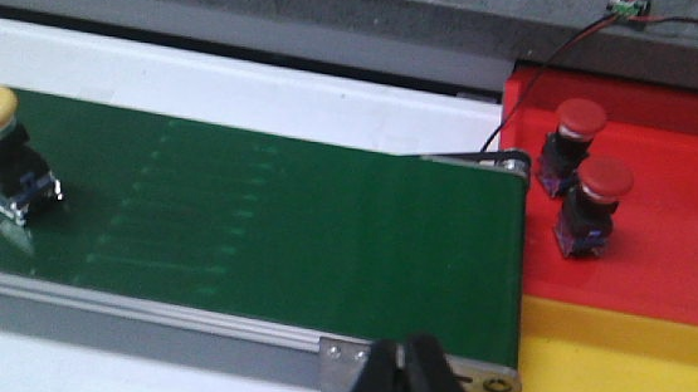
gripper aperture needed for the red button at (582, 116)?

3.6 cm

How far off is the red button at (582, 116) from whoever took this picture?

47.0 cm

